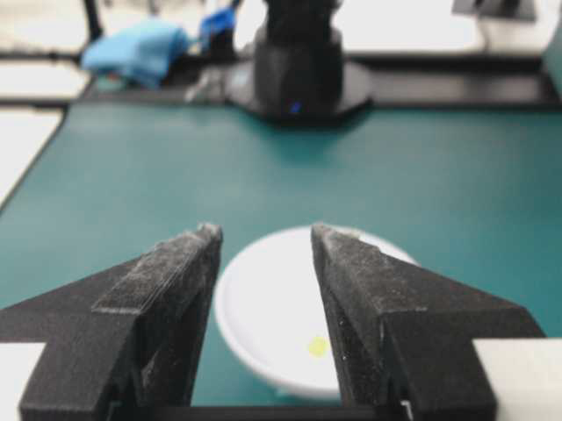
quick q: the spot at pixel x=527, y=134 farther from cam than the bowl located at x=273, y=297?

Yes

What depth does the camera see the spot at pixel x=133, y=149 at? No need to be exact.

Around 674 millimeters

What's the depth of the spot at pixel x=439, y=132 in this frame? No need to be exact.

Around 719 millimeters

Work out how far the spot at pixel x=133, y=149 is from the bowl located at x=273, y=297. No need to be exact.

Around 312 millimeters

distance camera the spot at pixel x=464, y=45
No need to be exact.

Around 1025 millimeters

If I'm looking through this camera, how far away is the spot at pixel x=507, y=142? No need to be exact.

Around 703 millimeters

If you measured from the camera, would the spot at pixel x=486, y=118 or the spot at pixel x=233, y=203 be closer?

The spot at pixel x=233, y=203

